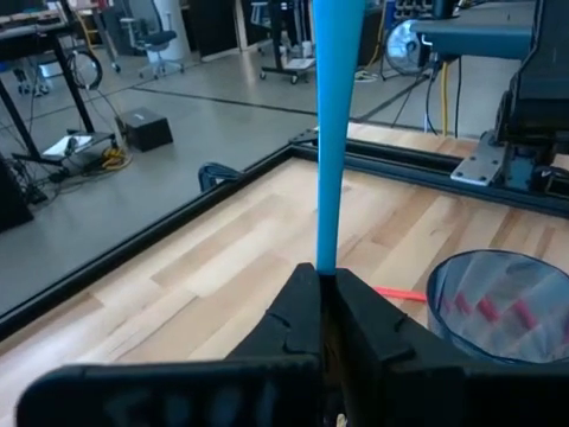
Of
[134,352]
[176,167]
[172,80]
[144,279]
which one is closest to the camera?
[134,352]

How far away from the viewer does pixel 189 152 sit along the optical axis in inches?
117.33

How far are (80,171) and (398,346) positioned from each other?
3206 millimetres

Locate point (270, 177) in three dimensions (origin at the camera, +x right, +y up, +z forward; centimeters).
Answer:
(-2.2, 5.9, 63.4)

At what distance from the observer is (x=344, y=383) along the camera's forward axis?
85 mm

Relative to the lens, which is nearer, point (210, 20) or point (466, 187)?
point (466, 187)

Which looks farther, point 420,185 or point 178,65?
point 178,65

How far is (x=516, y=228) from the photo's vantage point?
0.44 m

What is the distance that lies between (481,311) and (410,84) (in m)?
3.73

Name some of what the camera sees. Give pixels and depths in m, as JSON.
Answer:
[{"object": "handle", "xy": [324, 263], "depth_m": 0.101}]

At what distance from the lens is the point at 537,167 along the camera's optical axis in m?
0.45

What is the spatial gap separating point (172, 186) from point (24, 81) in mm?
3115

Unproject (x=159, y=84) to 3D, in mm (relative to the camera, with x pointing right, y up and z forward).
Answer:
(-1585, 1633, 4919)

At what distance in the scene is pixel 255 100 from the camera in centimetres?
391.6

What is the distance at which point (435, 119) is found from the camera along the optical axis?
3.589 feet

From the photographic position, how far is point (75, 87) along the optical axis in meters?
2.99

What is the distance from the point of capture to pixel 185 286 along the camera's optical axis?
436mm

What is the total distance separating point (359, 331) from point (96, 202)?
269.8 centimetres
